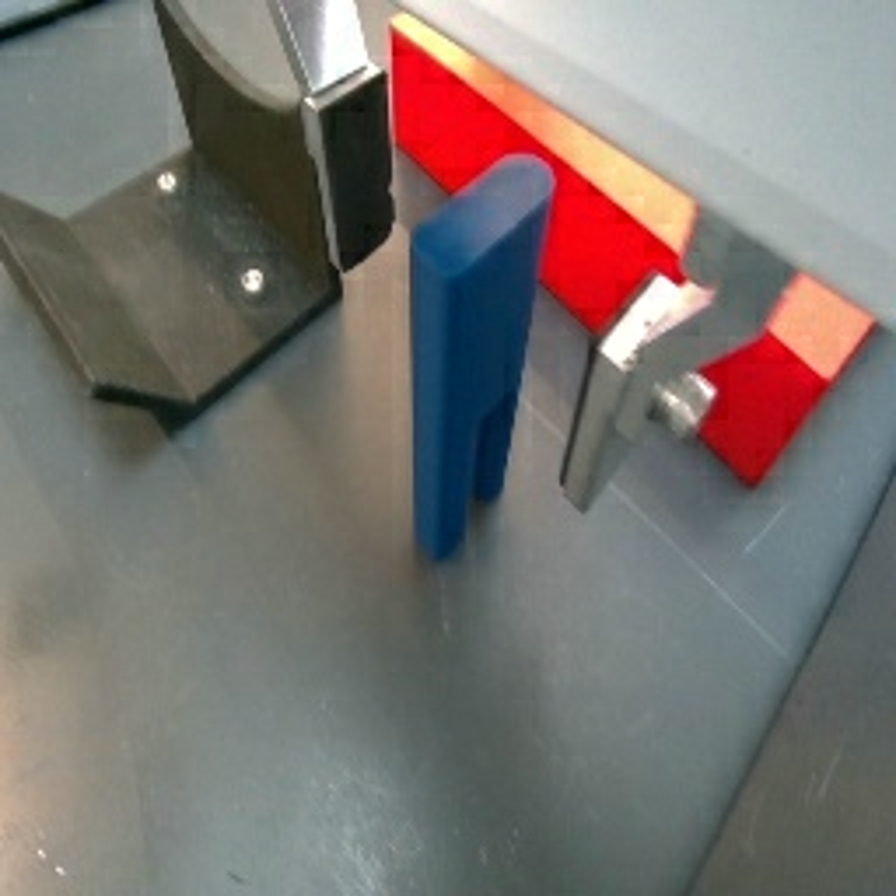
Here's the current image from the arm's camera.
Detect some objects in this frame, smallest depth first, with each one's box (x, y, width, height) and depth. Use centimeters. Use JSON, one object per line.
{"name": "blue plastic block", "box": [410, 154, 143, 406], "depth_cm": 11.7}
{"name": "red block", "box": [392, 14, 480, 472], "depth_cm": 21.3}
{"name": "black metal bracket", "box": [0, 0, 340, 416], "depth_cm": 24.6}

